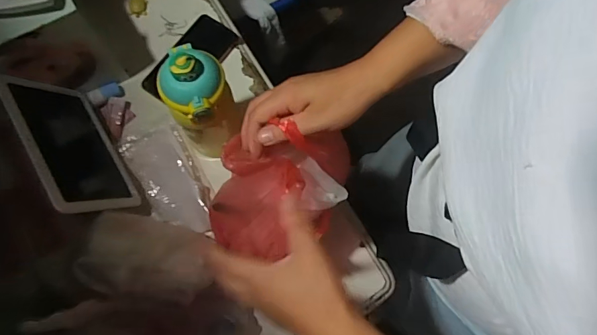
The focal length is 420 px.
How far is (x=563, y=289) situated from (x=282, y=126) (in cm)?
23.2

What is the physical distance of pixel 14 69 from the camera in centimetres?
51.4

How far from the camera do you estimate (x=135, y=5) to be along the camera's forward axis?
672mm

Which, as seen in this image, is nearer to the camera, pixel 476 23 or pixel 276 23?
pixel 476 23

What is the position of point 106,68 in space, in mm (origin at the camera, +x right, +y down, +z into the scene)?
(-289, -149, 634)

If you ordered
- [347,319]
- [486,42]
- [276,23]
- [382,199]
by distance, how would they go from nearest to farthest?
[486,42]
[347,319]
[382,199]
[276,23]

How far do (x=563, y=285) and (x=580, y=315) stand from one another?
0.01m

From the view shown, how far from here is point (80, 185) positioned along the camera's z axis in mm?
752

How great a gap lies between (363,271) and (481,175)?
364mm

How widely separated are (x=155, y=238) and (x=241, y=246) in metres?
0.10

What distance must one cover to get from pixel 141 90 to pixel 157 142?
0.10m

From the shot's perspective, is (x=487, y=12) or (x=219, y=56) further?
(x=219, y=56)

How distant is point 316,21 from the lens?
1.41 m

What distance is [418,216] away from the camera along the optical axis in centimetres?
38.9

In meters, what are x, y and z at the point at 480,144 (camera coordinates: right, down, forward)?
(0.108, -0.014, 0.250)

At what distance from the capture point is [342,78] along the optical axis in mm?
356

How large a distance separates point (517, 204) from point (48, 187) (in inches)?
18.09

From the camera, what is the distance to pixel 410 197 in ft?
1.29

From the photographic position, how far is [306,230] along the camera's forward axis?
0.33 meters

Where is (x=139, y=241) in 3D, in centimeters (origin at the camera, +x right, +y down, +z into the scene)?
(-17.9, 8.3, 47.5)

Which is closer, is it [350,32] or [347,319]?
[347,319]

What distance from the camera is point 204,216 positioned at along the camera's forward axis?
595 millimetres

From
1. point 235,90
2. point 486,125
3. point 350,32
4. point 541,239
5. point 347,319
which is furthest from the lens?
point 350,32
